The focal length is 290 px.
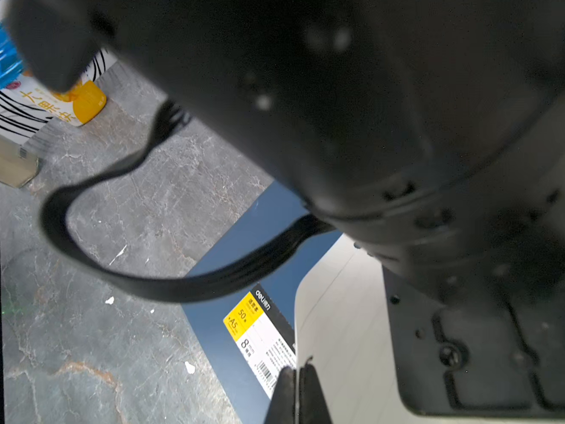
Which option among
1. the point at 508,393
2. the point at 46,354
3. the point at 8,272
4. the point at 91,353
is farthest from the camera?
the point at 8,272

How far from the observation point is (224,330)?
23.1cm

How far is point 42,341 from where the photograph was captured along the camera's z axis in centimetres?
30.0

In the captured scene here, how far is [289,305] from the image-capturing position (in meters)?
0.219

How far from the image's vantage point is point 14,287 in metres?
0.352

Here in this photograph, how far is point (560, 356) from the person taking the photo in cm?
6.2

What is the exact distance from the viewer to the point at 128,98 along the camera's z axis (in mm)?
426

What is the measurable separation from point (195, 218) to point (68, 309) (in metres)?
0.160

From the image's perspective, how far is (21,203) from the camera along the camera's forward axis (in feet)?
1.375

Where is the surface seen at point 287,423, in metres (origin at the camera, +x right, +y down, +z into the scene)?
(0.001, 0.047, 0.068)

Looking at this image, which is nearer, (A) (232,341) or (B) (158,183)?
(A) (232,341)

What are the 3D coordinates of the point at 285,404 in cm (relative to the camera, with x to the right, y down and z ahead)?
(0.1, 4.7, 7.4)

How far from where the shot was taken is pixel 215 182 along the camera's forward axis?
29.8 centimetres

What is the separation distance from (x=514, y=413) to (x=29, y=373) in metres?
0.391

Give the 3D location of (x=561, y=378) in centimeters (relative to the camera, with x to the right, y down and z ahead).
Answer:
(6.3, 3.5, 6.1)

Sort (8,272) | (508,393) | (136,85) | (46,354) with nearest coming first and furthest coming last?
(508,393) < (46,354) < (8,272) < (136,85)

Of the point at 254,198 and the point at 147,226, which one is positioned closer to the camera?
the point at 254,198

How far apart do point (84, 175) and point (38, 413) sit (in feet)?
0.818

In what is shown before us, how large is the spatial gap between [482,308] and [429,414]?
31 mm

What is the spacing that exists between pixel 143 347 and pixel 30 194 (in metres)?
0.315

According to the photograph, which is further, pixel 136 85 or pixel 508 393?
pixel 136 85

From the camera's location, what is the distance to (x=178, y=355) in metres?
0.238
